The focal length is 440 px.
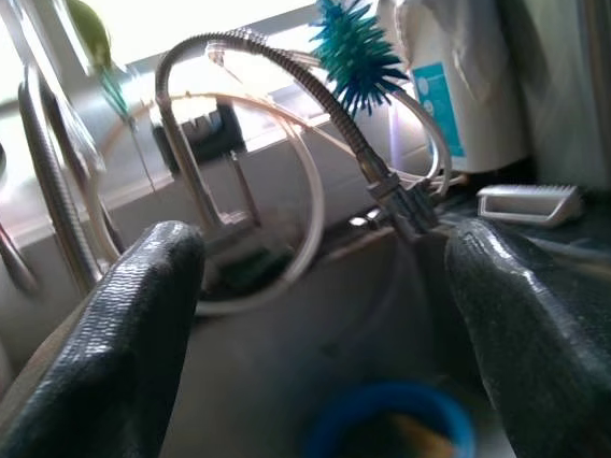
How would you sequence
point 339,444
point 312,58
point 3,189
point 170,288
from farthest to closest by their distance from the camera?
point 339,444
point 3,189
point 312,58
point 170,288

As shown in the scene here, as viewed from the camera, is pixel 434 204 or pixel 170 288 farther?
pixel 434 204

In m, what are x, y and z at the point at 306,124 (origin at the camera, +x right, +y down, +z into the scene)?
(0.000, -0.103, 0.417)

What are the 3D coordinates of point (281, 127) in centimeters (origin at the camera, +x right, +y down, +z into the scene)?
(-2.7, -11.3, 47.5)

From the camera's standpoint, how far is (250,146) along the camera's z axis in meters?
0.476

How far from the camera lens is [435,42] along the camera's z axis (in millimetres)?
401

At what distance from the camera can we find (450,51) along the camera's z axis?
1.273ft

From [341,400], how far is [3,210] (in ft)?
1.314

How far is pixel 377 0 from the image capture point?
0.426m

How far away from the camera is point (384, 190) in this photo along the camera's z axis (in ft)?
1.021

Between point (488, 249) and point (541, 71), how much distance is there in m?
0.344

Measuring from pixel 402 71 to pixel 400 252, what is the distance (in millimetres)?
218

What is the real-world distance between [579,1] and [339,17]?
0.177 m

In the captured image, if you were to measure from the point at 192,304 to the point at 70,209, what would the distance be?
0.597ft

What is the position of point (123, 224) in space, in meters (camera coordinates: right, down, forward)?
(-0.192, -0.005, 0.446)

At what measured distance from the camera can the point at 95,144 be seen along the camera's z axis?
0.378 m

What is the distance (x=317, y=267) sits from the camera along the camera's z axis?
0.456 m

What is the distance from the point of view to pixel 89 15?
13.48 inches

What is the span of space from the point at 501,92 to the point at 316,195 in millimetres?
210

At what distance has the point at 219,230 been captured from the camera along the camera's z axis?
1.405 feet

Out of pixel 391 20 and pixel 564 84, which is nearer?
pixel 564 84

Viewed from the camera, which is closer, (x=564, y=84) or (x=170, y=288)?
(x=170, y=288)

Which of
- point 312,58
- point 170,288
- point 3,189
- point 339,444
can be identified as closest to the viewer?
point 170,288
